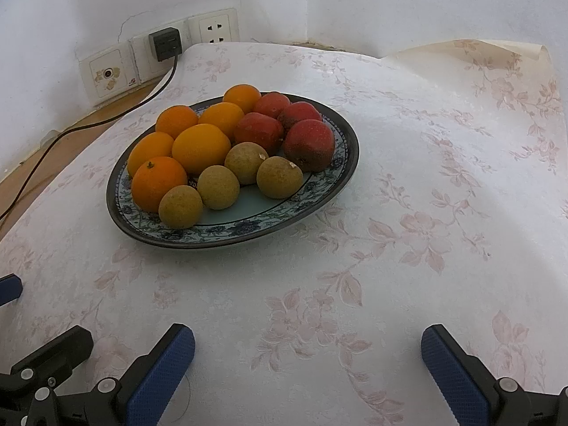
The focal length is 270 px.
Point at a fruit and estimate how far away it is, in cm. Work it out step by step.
Position in the image: (309, 143)
Edges: (285, 138), (334, 152)
Size in pixels = √((334 − 285)² + (152 − 138)²) = 51 px
Actual size ≈ 3.0 cm
Distance = focal length × actual size / size in pixels = 270 × 3.0 / 51 = 15.9 cm
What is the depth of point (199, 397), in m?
0.10
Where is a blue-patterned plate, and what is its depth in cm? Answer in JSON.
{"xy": [255, 215], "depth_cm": 14.5}
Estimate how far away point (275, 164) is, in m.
0.14
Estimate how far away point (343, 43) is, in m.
0.38
